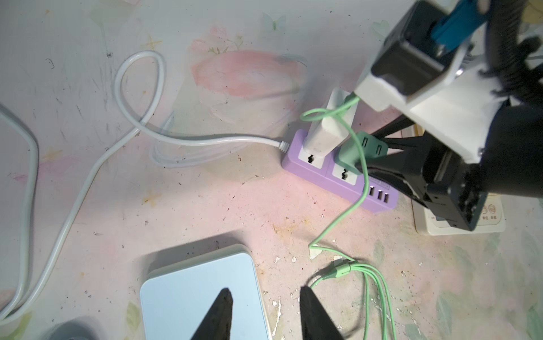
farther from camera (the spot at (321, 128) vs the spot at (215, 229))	spot at (215, 229)
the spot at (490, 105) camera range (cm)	12.4
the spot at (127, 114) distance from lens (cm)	25.9
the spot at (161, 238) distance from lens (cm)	24.2
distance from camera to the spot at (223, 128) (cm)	27.4
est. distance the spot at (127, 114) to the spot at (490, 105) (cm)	36.3
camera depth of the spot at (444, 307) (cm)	27.4
